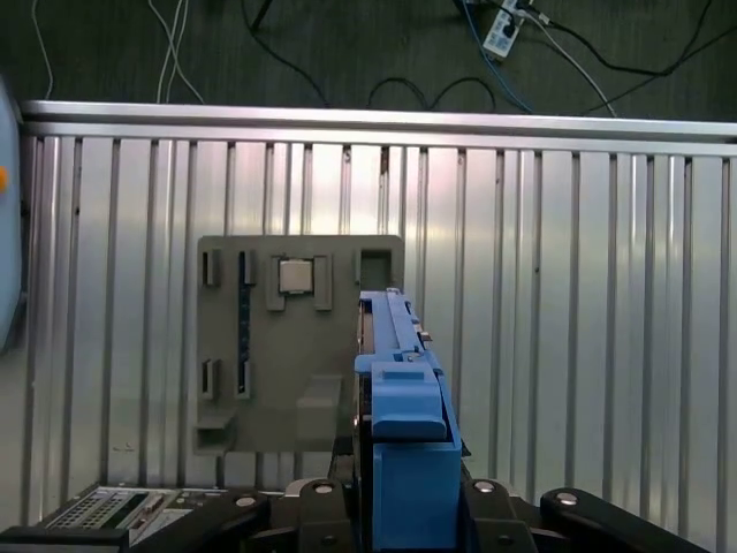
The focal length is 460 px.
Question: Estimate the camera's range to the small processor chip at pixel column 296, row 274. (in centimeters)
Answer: 45.4 centimeters

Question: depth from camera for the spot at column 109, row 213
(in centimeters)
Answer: 47.2 centimeters

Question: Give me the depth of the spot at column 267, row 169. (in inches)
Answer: 18.8 inches

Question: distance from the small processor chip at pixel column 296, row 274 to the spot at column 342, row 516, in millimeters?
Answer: 363 millimeters

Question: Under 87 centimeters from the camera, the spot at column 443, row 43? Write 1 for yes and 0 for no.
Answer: 0

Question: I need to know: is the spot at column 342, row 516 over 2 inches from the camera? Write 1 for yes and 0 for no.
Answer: 1

